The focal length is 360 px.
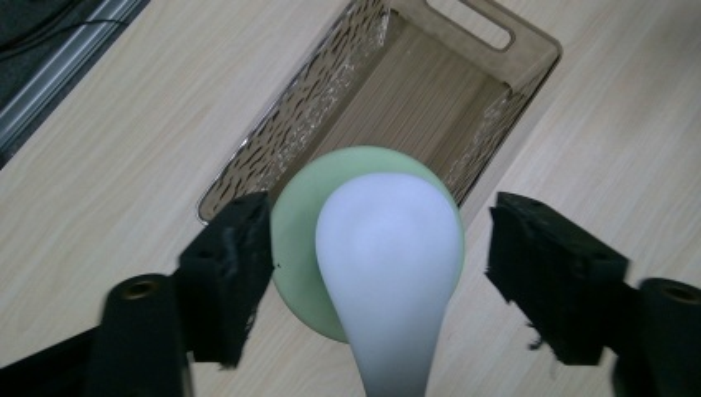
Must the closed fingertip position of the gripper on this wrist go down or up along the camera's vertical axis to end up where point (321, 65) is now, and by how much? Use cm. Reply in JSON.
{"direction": "up", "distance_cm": 11.7}

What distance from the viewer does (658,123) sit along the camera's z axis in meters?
0.34

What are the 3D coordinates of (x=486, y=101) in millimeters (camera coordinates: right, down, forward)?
(130, -93, 343)

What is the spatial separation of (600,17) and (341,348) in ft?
1.34

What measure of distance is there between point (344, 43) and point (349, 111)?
0.195 feet

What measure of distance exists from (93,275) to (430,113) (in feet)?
1.14

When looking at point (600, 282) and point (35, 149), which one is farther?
point (35, 149)

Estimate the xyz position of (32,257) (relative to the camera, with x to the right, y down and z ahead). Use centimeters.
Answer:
(-29.4, 5.4, 32.8)

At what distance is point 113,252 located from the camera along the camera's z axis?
1.078 feet

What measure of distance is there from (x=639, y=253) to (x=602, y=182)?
72 mm

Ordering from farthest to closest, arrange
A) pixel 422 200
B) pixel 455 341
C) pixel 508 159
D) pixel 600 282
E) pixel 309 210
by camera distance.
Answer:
pixel 508 159, pixel 455 341, pixel 309 210, pixel 422 200, pixel 600 282

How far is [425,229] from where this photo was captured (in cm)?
8.6

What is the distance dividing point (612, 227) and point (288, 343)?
31.4 centimetres

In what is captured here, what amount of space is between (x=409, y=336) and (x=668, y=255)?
37.4 centimetres

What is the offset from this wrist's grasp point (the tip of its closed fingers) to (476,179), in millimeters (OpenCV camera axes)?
(80, -21, 142)

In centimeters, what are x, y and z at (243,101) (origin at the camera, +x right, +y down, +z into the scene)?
(-10.3, -9.3, 34.5)

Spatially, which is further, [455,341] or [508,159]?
[508,159]

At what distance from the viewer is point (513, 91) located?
33.6 cm

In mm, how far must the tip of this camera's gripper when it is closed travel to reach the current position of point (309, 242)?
30

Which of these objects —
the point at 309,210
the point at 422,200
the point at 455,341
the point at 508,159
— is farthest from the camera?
the point at 508,159

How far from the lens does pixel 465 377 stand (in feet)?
1.03

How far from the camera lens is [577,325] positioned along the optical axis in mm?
72

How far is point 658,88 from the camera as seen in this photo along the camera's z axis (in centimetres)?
34.6

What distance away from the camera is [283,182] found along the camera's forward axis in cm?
33.2

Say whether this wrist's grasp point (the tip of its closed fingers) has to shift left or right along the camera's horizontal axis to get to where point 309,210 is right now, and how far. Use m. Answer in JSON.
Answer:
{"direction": "left", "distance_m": 0.024}

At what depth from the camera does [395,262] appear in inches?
3.29

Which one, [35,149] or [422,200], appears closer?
[422,200]
